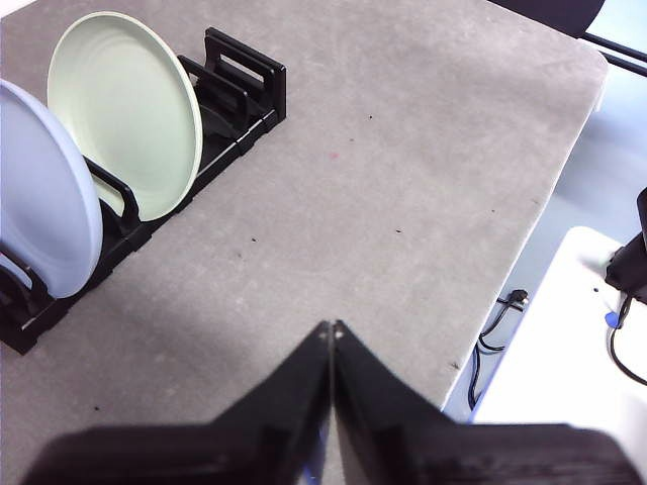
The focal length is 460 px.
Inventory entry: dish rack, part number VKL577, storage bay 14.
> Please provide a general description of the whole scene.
A black rack holding two upright plates, one pale green and one pale blue, stands on a greyish-brown tabletop. The dark gripper appears blurred at the bottom of the view. To the right, beyond the table's edge, there are a white surface and some black cables.
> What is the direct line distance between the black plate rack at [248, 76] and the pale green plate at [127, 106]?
167 mm
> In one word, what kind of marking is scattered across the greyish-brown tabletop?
Specks
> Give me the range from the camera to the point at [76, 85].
476 mm
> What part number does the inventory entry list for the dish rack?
Part number VKL577
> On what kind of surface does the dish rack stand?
The dish rack stands on a flat, greyish-brown tabletop.
